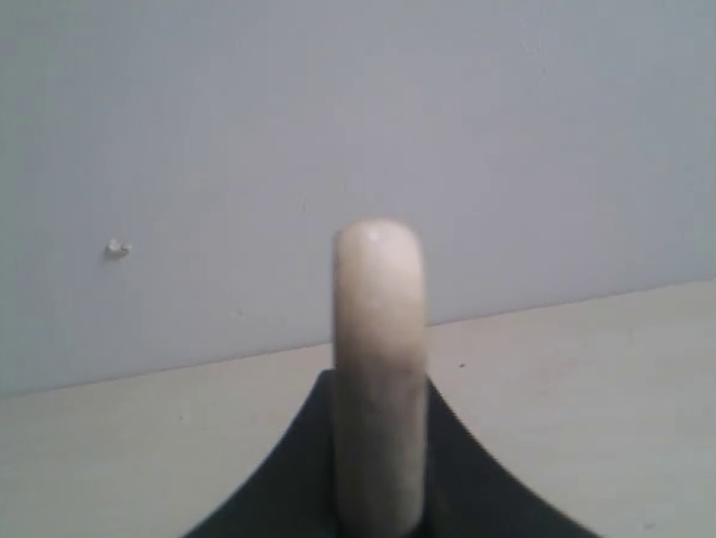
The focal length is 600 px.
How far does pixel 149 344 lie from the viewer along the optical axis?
1.812ft

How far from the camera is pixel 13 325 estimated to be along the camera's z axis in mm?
569

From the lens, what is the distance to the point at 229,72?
425mm

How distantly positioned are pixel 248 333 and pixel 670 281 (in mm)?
340

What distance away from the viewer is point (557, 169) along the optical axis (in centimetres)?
41.7

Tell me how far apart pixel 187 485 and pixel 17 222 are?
27.9 cm

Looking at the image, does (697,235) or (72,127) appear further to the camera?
(72,127)

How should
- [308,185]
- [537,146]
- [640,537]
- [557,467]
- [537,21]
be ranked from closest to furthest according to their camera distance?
[640,537] < [557,467] < [537,21] < [537,146] < [308,185]

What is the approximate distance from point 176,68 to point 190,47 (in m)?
0.020

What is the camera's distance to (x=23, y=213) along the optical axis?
0.512 metres

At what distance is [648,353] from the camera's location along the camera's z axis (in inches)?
15.15

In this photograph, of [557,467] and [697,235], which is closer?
[557,467]

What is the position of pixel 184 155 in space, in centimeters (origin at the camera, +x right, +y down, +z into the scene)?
(-13.4, -8.8, 46.2)

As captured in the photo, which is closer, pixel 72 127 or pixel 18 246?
pixel 72 127

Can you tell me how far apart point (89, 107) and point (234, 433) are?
269mm

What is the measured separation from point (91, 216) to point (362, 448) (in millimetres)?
486

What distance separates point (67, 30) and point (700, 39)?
42.7cm

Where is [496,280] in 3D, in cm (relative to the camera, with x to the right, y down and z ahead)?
(10.7, 0.9, 46.4)

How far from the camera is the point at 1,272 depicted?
0.543 m

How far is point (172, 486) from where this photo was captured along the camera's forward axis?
407 mm

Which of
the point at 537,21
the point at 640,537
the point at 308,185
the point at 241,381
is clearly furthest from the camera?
the point at 241,381

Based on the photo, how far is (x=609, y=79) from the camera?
385mm

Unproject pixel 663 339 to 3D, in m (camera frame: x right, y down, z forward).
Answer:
(0.199, 0.046, 0.393)
